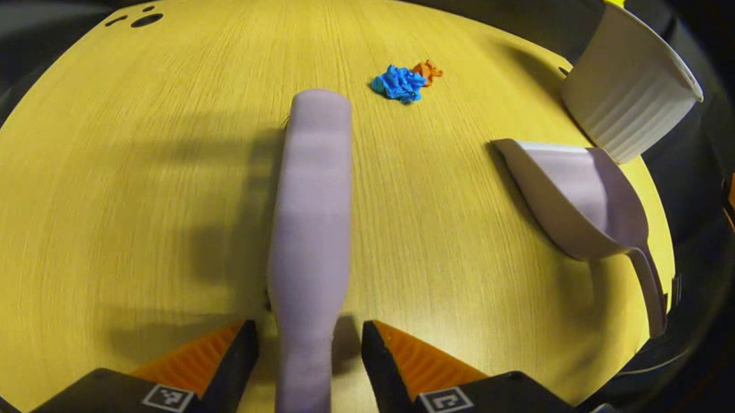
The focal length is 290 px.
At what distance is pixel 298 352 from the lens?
9.4 centimetres

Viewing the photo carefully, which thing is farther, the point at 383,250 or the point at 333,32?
the point at 333,32

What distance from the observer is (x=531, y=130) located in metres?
0.300

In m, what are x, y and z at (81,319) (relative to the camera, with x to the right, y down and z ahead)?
(-0.180, 0.091, 0.100)

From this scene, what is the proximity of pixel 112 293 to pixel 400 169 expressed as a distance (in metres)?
0.228

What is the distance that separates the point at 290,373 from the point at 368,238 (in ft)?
0.362

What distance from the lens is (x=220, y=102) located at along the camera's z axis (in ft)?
0.663

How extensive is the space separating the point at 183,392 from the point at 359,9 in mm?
506

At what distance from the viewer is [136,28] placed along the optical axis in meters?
0.232

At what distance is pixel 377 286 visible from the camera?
17.2 cm

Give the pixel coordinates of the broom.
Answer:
(312, 212)

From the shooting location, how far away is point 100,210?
0.446 ft

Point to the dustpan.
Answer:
(574, 199)

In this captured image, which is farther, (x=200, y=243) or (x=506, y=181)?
(x=506, y=181)

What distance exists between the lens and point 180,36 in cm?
23.4

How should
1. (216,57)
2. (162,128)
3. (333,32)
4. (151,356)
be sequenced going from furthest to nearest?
(333,32), (216,57), (162,128), (151,356)

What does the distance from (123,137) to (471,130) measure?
31.9 cm

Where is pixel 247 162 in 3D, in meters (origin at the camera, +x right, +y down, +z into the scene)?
(-0.083, -0.035, 0.185)

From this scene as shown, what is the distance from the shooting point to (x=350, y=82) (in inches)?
9.81
